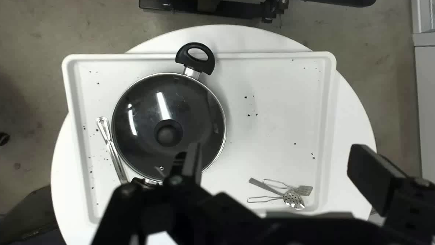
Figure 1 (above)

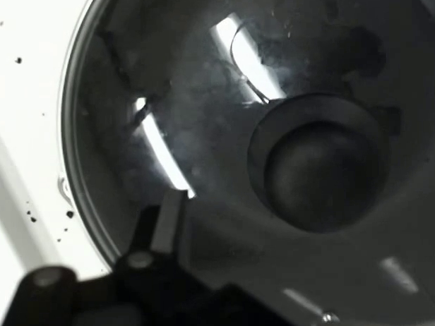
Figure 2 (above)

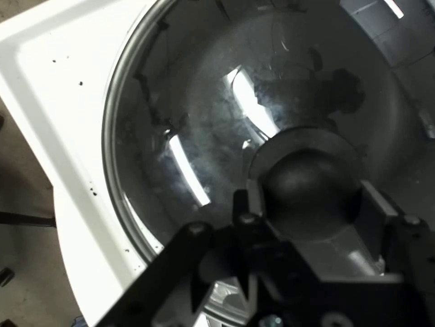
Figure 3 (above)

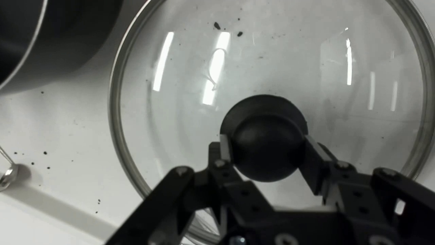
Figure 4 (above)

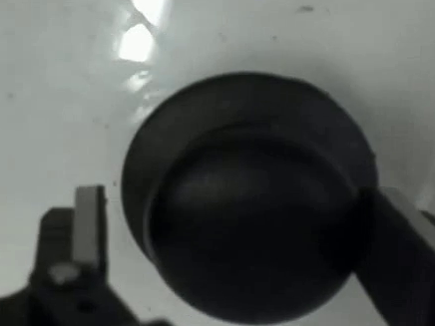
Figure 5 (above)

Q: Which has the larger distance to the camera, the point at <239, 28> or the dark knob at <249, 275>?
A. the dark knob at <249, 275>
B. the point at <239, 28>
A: B
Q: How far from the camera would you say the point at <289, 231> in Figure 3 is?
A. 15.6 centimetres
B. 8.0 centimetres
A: A
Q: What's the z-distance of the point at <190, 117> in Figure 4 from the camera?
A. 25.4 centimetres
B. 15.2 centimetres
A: A
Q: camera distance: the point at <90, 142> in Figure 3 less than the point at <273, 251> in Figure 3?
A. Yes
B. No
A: B
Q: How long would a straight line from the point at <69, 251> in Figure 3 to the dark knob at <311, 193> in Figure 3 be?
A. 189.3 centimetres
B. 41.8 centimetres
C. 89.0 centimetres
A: B
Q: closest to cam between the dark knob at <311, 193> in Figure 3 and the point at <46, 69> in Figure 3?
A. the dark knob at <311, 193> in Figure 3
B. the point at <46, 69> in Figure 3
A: A
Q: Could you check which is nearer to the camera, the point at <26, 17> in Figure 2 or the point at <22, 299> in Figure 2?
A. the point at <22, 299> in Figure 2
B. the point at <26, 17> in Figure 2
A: A
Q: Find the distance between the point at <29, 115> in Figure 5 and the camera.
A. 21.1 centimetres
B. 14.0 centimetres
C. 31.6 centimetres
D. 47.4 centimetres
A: A
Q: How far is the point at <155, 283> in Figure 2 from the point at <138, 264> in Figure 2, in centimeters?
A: 0.7 centimetres.
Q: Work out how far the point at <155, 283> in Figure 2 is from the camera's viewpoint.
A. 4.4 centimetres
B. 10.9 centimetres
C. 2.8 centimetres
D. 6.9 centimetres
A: B
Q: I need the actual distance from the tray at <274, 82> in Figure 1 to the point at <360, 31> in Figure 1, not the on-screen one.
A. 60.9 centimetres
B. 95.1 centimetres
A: B
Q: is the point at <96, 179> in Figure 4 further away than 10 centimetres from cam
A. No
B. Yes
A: B
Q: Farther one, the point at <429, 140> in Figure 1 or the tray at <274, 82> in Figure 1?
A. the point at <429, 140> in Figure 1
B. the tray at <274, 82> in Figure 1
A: A
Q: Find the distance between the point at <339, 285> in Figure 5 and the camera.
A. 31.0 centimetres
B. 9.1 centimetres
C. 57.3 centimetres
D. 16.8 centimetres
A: D
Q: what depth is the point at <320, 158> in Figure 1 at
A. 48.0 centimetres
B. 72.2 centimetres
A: B
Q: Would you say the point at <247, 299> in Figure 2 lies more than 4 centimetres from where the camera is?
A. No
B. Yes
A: B
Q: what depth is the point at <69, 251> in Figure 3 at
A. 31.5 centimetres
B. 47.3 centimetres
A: B
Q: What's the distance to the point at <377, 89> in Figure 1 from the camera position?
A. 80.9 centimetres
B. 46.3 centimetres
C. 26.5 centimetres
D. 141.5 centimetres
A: D
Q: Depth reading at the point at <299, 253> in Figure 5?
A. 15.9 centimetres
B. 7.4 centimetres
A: A
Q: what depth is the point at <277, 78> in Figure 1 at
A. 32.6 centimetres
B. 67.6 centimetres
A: B
